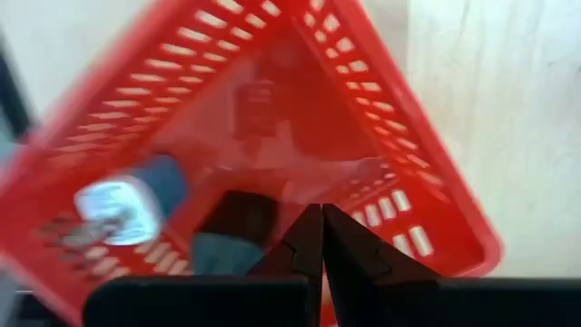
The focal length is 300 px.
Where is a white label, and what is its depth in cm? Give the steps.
Position in the image: (112, 198)
Edges: (87, 220), (156, 203)
Span in pixels = sqrt((156 - 87)^2 + (220 - 203)^2) = 71 px
Real span: about 3.0 cm
Distance = focal length * real span / span in pixels = 300 * 3.0 / 71 = 12.7 cm
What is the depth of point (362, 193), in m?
0.144
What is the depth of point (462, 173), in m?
0.137
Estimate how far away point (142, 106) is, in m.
0.115
